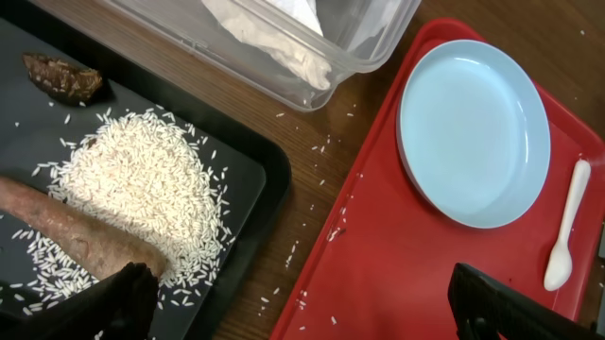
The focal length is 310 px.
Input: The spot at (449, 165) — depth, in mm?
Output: About 302 mm from the camera.
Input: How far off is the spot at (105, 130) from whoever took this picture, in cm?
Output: It's 21.7 cm away.
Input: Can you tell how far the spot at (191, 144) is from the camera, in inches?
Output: The spot at (191, 144) sits about 9.2 in away.
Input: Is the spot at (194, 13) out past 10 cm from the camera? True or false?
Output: true
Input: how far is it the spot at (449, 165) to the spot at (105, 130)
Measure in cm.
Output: It comes to 29.9 cm.
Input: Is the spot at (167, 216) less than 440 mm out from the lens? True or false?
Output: true
